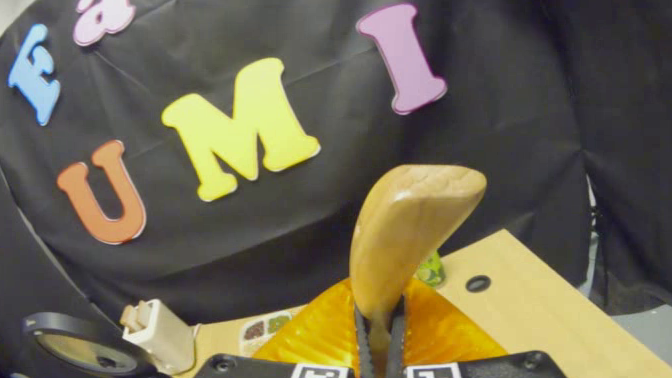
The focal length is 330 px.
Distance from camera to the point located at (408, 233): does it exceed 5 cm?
Yes
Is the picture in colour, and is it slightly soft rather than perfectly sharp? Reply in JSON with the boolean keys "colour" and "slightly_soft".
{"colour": true, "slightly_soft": true}
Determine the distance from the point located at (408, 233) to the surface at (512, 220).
94.1 cm
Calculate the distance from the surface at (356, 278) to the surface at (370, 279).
0.7 cm
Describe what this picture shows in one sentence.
A gripper holds up a smooth wooden object above a light wood table, with a black cloth backdrop behind it decorated with colourful letters.
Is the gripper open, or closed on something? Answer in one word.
Closed
